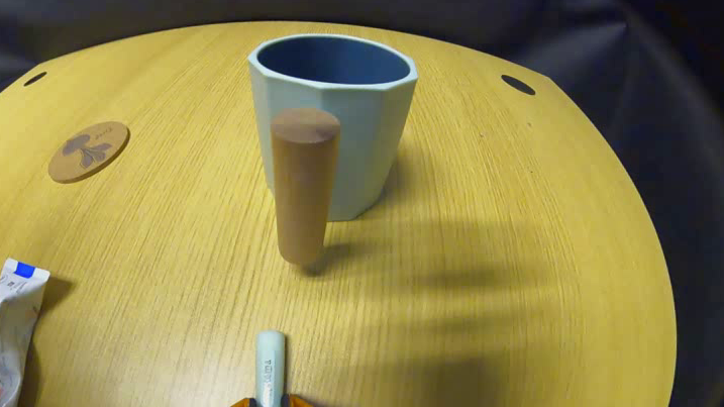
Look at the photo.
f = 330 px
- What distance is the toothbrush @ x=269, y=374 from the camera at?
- 12.2cm from the camera.
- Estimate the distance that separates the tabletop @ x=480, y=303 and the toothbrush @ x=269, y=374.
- I get 12.7cm.
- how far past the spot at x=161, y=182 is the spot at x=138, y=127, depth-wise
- Estimated 4.0cm.
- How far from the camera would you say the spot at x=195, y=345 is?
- Estimated at 13.0cm.
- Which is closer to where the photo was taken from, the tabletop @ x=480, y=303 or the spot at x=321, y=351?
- The closer one is the spot at x=321, y=351.
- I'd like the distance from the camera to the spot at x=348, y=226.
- About 19.5cm.
